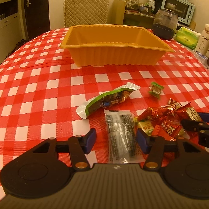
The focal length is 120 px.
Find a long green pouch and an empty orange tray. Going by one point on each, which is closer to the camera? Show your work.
Long green pouch: pixel (107, 100), depth ≈ 19.2 cm
Empty orange tray: pixel (113, 46), depth ≈ 24.2 cm
Depths: 19.2 < 24.2
Closer to the camera: long green pouch
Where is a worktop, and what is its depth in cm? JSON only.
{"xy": [39, 89], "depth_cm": 22.1}
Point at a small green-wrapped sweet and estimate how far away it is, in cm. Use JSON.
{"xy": [155, 89], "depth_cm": 24.1}
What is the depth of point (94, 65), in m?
0.29
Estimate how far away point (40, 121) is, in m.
0.18
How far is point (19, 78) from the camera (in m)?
0.23
